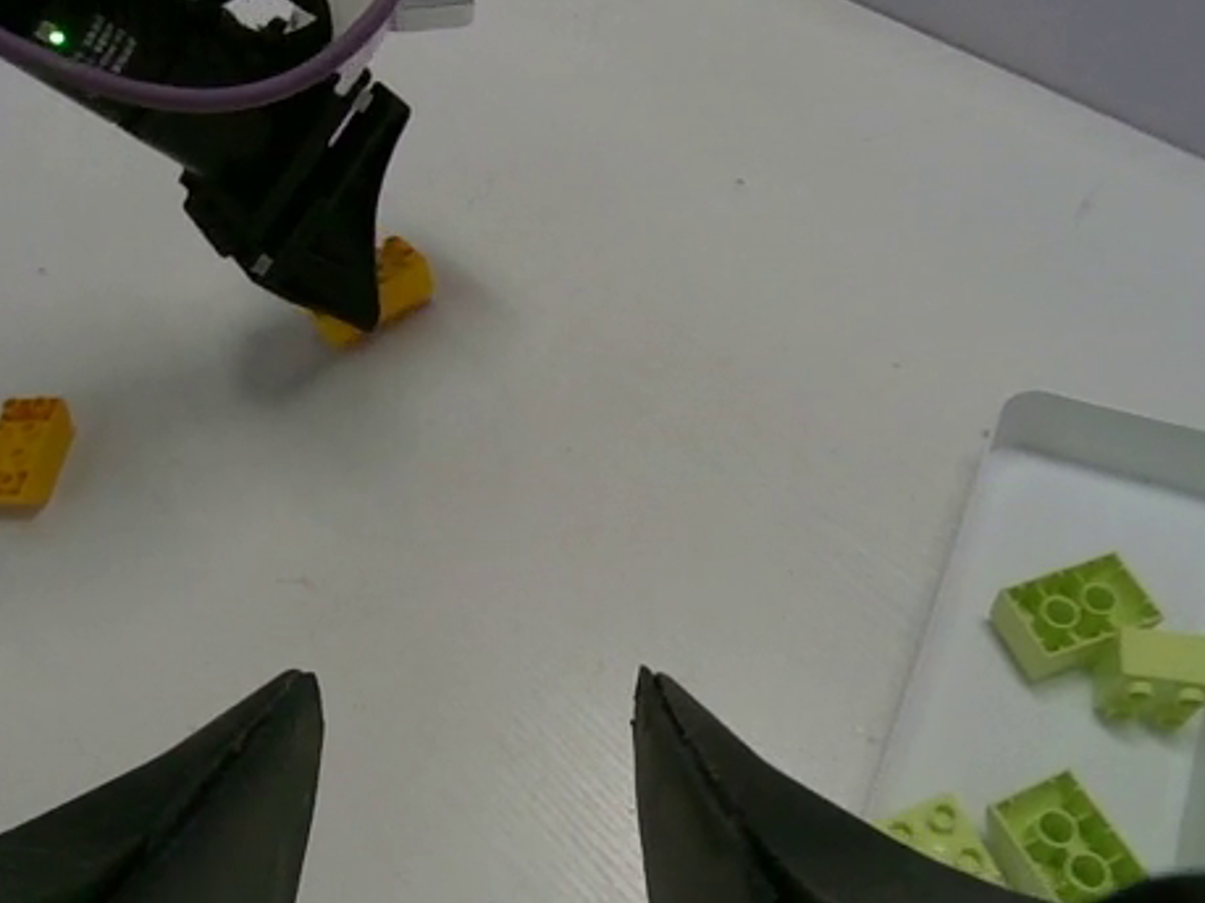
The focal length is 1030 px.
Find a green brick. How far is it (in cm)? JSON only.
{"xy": [1054, 841], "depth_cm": 34.9}
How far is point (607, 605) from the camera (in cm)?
43.4
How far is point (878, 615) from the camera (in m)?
0.414
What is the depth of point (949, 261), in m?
0.508
